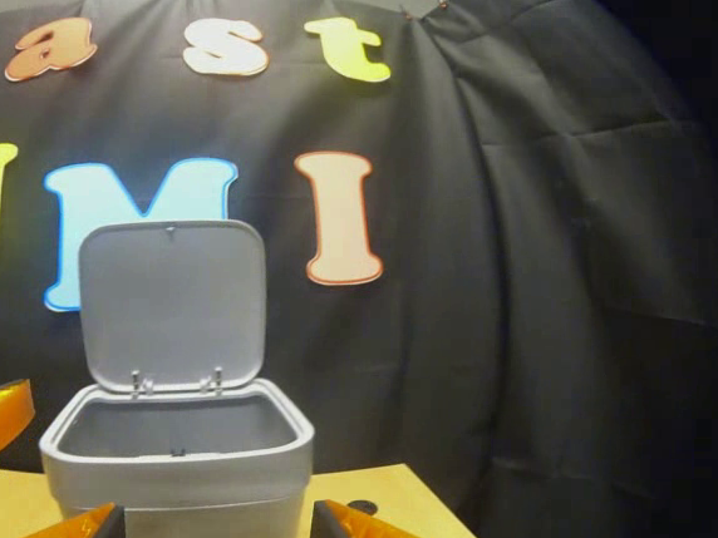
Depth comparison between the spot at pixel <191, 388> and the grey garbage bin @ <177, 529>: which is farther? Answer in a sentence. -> Of the spot at pixel <191, 388> and the grey garbage bin @ <177, 529>, the camera is farther from the spot at pixel <191, 388>.
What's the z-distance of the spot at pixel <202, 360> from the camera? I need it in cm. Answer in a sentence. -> The camera is separated from the spot at pixel <202, 360> by 39.3 centimeters.
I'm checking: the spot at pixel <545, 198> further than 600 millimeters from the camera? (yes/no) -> Yes
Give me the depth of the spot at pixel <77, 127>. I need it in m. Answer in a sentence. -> The z-distance from the camera to the spot at pixel <77, 127> is 0.598 meters.
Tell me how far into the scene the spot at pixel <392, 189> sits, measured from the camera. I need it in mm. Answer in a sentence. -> The spot at pixel <392, 189> lies at roughly 849 millimeters from the camera.
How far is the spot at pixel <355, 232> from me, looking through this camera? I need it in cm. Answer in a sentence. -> In camera coordinates, the spot at pixel <355, 232> has a depth of 79.2 centimeters.
